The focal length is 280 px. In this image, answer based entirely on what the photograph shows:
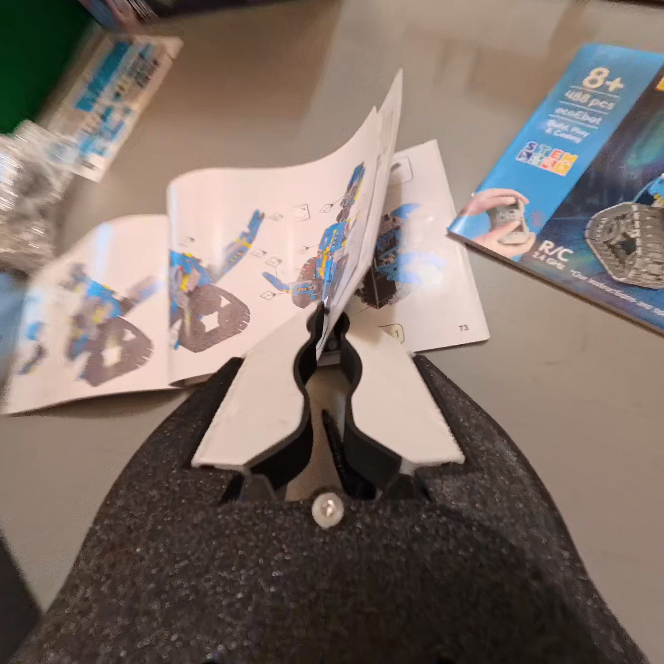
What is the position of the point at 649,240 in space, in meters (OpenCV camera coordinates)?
(0.141, -0.041, 0.124)

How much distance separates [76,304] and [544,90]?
0.359 m

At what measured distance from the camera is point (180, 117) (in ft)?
0.825

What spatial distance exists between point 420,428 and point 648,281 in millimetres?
133

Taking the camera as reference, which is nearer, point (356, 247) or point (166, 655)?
point (166, 655)

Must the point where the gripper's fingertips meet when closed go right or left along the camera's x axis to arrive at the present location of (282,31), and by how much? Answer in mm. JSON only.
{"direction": "left", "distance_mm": 41}

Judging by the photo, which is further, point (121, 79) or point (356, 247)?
point (121, 79)

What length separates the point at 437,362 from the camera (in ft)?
0.462

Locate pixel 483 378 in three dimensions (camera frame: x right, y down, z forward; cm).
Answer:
(7.2, 2.2, 13.3)

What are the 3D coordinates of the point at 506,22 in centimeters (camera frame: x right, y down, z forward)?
(10.8, -19.2, 17.2)

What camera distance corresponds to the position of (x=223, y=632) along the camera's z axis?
3.8 cm

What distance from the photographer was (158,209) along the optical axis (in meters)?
0.232

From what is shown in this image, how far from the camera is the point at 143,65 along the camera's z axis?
29.0cm

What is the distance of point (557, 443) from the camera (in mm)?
119

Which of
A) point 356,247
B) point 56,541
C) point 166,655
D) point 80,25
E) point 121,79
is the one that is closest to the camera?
point 166,655

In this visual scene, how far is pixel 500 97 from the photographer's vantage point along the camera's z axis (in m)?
0.163

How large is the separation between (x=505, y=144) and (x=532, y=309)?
0.318 ft

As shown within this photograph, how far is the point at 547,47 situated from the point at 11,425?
1.490 feet

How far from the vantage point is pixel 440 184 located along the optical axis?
0.162 meters

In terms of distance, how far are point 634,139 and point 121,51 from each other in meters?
0.474

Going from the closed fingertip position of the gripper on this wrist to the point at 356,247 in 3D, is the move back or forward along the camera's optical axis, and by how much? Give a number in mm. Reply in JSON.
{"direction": "back", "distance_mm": 38}

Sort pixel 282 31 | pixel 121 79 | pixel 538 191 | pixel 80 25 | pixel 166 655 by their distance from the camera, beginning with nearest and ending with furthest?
1. pixel 166 655
2. pixel 538 191
3. pixel 282 31
4. pixel 121 79
5. pixel 80 25

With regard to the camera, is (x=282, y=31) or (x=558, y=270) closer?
(x=558, y=270)

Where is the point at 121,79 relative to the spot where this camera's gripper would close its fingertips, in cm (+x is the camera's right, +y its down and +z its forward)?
(-22.4, -25.4, 14.5)

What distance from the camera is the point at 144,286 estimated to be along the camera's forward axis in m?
0.212

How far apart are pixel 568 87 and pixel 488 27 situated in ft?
0.239

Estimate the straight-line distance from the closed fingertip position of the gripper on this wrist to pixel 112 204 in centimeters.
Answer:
24.3
